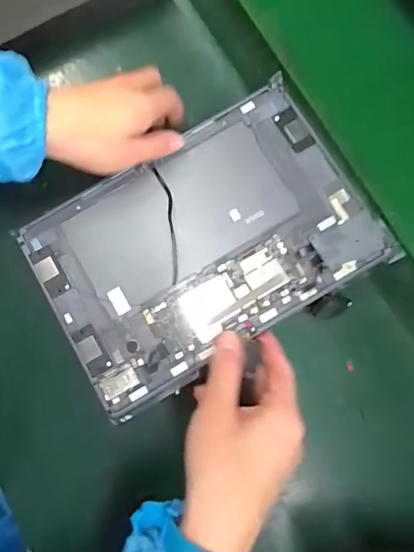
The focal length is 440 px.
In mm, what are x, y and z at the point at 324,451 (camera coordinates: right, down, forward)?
(86, 132, 399)

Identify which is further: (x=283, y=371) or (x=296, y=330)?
(x=296, y=330)

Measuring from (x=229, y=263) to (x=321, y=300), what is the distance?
0.244ft

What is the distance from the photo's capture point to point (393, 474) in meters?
0.391

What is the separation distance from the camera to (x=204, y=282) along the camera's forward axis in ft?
1.176

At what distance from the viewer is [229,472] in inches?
11.37

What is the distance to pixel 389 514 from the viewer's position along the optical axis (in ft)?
1.260

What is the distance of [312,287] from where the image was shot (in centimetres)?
36.4

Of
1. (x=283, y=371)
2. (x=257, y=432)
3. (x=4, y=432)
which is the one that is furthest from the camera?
(x=4, y=432)

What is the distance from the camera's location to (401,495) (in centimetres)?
38.8

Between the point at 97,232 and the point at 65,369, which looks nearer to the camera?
the point at 97,232

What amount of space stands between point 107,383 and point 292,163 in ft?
0.755

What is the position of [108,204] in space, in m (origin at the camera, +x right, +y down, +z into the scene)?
(-0.085, -0.063, 0.353)

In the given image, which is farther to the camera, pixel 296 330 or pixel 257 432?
pixel 296 330

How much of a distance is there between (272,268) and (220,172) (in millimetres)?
88

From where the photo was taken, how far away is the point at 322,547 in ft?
1.248

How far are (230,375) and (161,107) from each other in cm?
20.1

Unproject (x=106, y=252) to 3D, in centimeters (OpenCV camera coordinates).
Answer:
(-8.7, -2.4, 35.5)

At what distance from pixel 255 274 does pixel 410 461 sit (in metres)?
0.181

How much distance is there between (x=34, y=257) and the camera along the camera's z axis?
34.3 centimetres

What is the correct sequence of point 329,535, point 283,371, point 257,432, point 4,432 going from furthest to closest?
point 4,432 → point 329,535 → point 283,371 → point 257,432

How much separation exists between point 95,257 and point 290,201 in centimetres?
16.5

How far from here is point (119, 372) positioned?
0.351 meters
